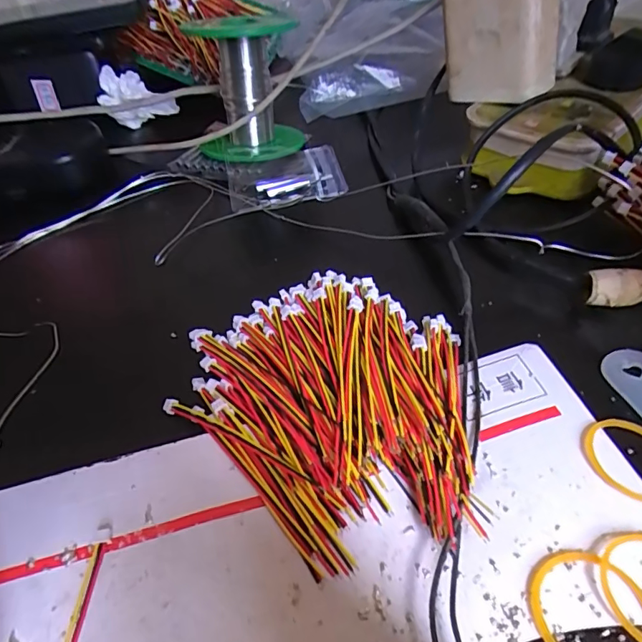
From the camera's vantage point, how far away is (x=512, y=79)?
24.8cm

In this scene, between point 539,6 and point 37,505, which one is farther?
point 539,6

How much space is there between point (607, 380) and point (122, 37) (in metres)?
0.374

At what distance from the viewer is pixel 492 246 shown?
22.1cm

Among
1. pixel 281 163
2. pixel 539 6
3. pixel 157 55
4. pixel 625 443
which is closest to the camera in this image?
pixel 625 443

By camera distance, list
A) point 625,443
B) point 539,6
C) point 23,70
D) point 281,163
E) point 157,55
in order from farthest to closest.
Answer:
point 157,55, point 23,70, point 281,163, point 539,6, point 625,443

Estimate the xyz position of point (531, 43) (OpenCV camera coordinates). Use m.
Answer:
(0.101, -0.134, 0.233)

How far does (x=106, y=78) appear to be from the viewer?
33.0cm

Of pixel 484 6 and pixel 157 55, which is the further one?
pixel 157 55

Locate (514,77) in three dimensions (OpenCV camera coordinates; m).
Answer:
(0.099, -0.125, 0.247)

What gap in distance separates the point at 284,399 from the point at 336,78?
0.224 meters

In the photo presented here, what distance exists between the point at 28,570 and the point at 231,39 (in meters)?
0.245

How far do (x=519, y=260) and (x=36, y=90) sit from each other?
0.346 meters

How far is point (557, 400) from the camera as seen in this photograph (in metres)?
0.172

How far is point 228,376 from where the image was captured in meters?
0.188

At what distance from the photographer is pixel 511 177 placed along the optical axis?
0.194 meters

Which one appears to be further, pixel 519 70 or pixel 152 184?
pixel 152 184

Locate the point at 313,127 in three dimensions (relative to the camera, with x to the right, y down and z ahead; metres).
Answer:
(-0.005, -0.129, 0.324)

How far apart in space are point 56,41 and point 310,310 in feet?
0.868

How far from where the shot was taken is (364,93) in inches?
12.37

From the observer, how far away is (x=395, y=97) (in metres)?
0.328

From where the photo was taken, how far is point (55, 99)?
13.94 inches

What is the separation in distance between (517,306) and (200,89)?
0.789 ft
